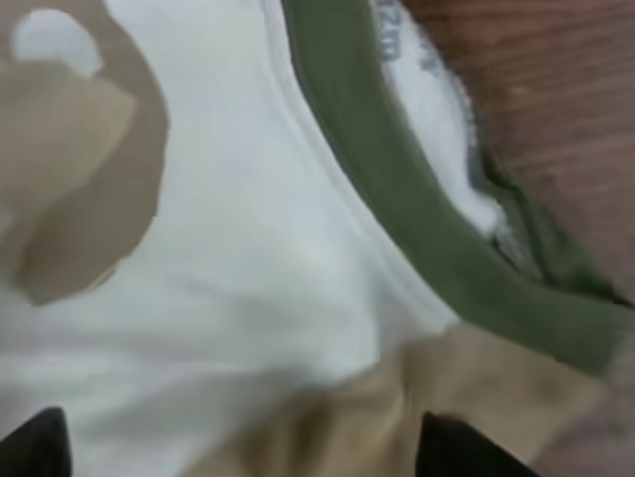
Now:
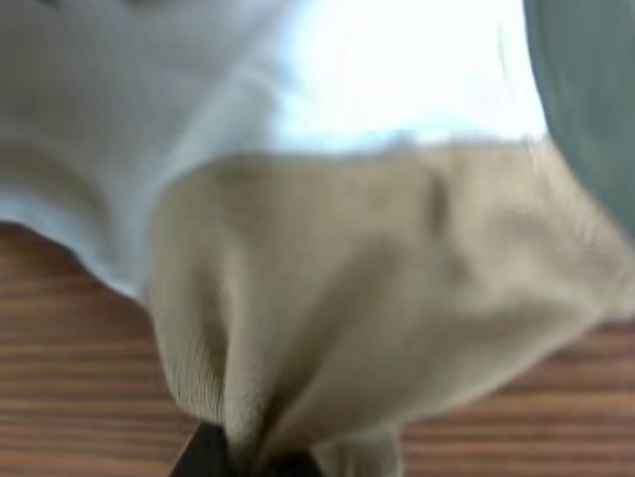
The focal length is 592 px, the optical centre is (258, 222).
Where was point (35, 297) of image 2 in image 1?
out of view
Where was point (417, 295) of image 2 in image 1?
out of view
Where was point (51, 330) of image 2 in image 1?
out of view
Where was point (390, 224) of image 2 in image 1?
out of view
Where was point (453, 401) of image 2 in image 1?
out of view
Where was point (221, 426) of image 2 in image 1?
on the gripper
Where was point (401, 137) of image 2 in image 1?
out of view
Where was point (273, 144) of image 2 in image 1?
out of view
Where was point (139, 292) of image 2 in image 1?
out of view
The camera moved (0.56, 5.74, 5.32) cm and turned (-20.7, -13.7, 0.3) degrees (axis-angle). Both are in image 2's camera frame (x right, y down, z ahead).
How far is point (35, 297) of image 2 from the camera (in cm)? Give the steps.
Match in image 1: out of view, so can't triangulate
Depth by eye ≈ 18.4 cm
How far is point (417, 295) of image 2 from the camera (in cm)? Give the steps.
Match in image 1: out of view, so can't triangulate
Depth by eye ≈ 12.2 cm
